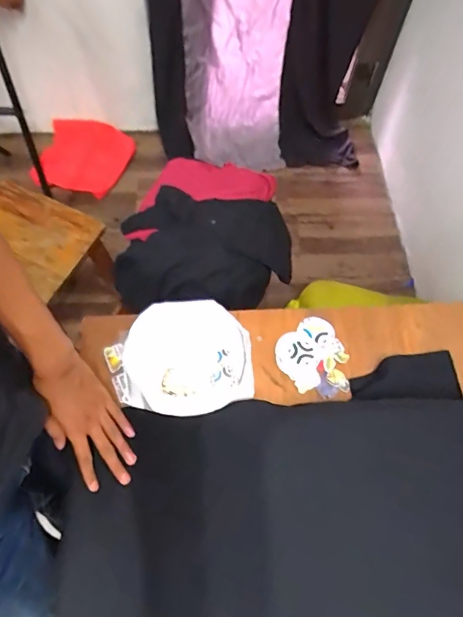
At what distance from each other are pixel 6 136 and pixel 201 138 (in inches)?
31.20

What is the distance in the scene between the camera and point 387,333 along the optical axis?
721 millimetres

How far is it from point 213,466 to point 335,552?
0.557ft

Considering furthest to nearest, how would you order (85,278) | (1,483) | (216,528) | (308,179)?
(308,179), (85,278), (216,528), (1,483)

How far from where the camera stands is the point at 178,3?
1585 mm

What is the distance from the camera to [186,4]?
62.88 inches

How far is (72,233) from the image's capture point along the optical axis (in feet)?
3.744

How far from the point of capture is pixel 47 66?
1.782 m

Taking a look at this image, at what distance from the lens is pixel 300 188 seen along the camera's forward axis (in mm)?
1968

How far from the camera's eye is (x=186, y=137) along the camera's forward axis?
1.835m

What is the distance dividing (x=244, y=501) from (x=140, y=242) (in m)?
0.710

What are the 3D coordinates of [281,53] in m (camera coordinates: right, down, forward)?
(0.191, -0.961, 1.839)

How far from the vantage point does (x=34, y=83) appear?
6.020ft

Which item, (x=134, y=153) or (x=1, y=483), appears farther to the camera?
(x=134, y=153)

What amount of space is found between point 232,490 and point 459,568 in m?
0.258

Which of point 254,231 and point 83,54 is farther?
point 83,54

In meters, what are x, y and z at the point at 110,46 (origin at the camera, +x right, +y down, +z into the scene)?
(-0.424, -0.907, 1.675)

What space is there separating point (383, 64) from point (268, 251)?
116.0 centimetres

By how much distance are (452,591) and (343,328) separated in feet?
1.247

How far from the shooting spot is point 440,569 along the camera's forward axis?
0.475 metres

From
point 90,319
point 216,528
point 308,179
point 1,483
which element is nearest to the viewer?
point 1,483

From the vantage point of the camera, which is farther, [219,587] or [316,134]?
[316,134]

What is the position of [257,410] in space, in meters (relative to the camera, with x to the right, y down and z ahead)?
(0.034, 0.137, 0.597)
